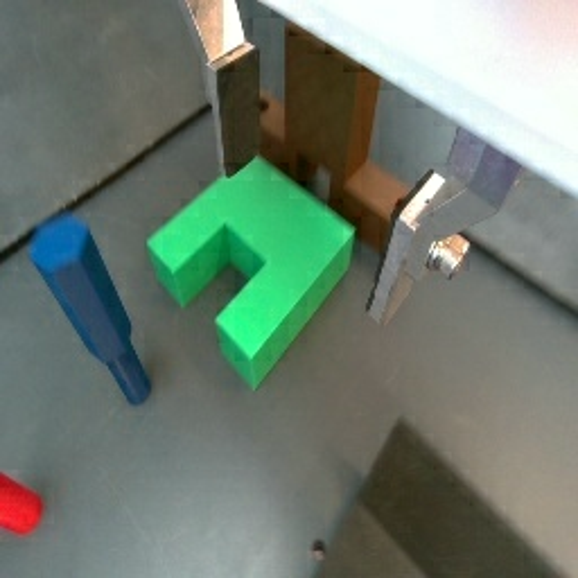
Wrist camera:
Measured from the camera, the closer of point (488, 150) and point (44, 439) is point (488, 150).
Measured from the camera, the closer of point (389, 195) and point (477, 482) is point (477, 482).
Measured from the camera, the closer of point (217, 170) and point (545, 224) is point (545, 224).
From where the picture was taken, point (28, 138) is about 10.6 inches away.
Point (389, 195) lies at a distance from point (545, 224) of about 4.3 inches.
